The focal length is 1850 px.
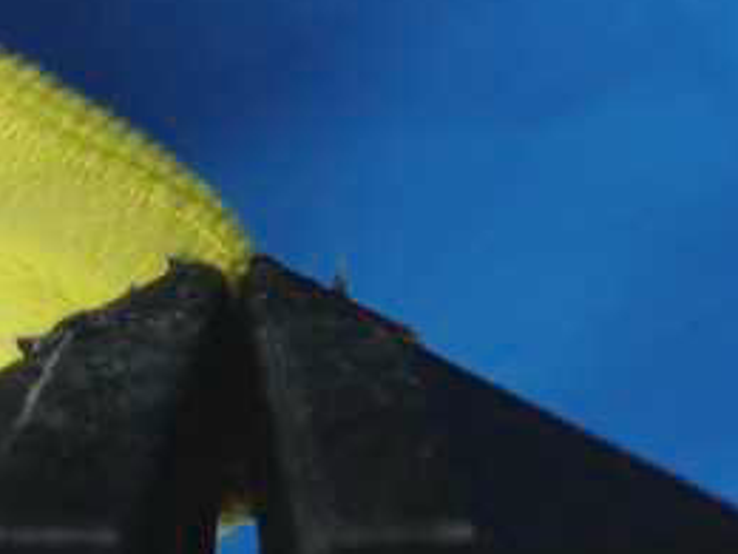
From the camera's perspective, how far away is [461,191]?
0.31 m

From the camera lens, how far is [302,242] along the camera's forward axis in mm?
309

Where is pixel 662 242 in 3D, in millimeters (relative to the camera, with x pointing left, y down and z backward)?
(-50, -6, -317)

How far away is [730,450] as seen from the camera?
1.032 ft

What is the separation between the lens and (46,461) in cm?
9.9

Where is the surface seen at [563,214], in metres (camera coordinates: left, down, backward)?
(-0.033, -0.011, -0.315)

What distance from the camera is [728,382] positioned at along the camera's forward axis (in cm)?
31.6

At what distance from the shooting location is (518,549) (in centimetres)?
8.7

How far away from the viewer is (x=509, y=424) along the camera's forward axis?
107 millimetres

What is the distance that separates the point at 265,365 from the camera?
0.12 metres

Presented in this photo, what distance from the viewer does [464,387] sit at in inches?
4.55

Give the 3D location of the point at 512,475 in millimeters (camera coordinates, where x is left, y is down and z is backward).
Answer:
(-7, 10, -98)
